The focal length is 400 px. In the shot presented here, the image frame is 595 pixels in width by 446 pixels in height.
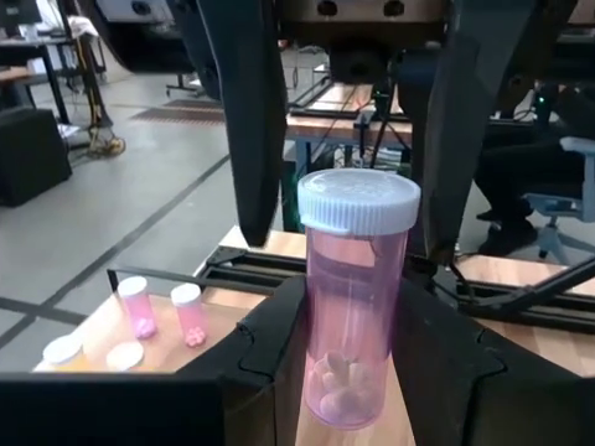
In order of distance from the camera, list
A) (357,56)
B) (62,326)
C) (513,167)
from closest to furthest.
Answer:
(357,56), (513,167), (62,326)

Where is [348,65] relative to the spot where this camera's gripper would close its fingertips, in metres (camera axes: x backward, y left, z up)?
(-0.025, -0.002, 0.073)

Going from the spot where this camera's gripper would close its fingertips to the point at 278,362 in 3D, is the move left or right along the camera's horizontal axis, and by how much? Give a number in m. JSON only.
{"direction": "left", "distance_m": 0.019}

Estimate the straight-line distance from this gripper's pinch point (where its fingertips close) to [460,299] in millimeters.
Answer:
573

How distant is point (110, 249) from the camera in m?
2.476

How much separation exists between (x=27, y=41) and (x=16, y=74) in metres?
0.572

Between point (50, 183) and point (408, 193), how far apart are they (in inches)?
147.80

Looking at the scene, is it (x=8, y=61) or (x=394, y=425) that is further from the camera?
(x=8, y=61)

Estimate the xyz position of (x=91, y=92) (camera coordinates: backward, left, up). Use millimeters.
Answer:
(-4472, 2241, 1424)

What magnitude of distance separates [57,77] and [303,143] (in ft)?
12.224

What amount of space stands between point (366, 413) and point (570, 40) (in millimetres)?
134

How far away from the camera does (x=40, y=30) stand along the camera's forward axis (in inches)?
158.45

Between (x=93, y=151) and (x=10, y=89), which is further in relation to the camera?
(x=93, y=151)

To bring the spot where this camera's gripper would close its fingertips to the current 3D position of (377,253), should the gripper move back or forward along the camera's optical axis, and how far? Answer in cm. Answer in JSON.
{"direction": "back", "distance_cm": 2.2}

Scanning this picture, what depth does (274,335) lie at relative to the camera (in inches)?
2.79

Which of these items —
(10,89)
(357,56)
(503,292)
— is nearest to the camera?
(357,56)

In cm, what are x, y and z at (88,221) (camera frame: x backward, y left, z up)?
(-280.0, 142.1, 1.2)

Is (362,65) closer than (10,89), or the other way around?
(362,65)

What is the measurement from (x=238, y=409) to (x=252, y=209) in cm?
7.6

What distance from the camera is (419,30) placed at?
113 millimetres

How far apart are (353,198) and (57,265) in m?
2.666

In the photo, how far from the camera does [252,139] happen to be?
108mm

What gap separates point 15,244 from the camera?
257.0 centimetres

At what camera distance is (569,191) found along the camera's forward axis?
1662 mm

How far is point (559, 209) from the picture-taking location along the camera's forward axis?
1.703m

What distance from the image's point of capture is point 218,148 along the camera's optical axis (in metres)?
3.984

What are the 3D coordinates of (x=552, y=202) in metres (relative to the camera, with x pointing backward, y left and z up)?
(-1.709, -1.127, 0.090)
